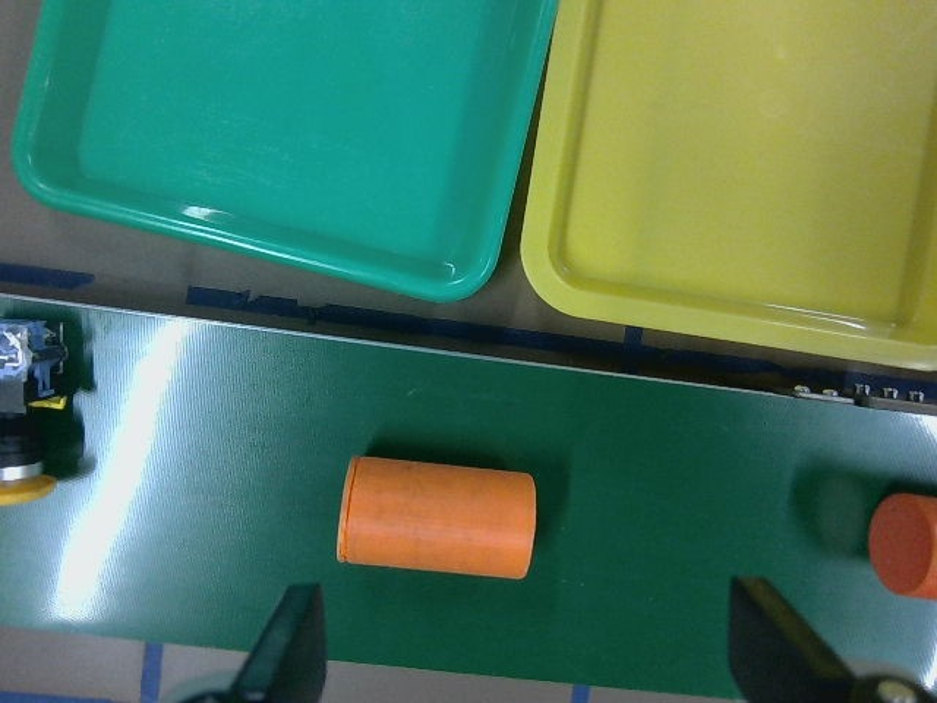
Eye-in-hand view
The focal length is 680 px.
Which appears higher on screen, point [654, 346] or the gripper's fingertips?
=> Point [654, 346]
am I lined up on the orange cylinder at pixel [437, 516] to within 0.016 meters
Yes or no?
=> No
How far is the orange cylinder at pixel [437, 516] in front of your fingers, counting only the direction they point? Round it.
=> Around 12 centimeters
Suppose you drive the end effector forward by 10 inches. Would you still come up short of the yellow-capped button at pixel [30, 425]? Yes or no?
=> No
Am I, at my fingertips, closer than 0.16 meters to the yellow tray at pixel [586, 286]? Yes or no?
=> No
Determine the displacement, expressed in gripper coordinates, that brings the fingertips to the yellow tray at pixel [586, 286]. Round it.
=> Right by 5 centimeters; up by 7 centimeters; forward by 21 centimeters
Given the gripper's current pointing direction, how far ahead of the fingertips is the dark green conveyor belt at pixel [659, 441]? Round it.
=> Around 16 centimeters
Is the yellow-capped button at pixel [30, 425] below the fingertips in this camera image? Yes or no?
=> No
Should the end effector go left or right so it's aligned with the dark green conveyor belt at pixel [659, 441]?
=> Right
